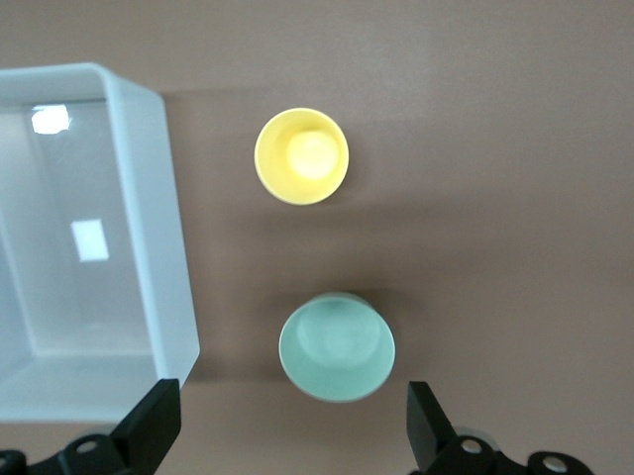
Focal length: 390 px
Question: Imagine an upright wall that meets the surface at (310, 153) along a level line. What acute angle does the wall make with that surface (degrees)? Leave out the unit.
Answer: 89

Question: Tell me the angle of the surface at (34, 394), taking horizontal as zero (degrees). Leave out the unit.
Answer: 88

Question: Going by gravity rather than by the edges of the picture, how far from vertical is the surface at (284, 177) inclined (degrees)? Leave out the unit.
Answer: 9

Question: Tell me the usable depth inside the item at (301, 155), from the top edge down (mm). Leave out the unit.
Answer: 78

